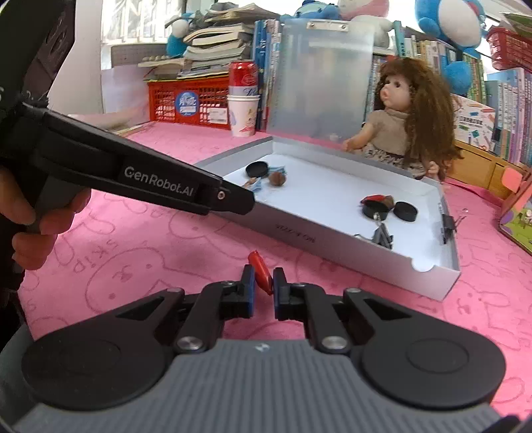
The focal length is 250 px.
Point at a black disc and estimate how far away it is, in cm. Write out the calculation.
Location: (257, 169)
Endpoints: (245, 169), (268, 169)
Span in the image = 268 - 245 = 23 px
Actual span ~ 3.4 cm
Distance = focal length * actual span / span in the image = 250 * 3.4 / 23 = 37.0 cm
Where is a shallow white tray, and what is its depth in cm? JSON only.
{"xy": [315, 212], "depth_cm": 28.1}
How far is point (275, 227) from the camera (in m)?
0.227
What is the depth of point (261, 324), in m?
0.155
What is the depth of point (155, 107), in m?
0.748
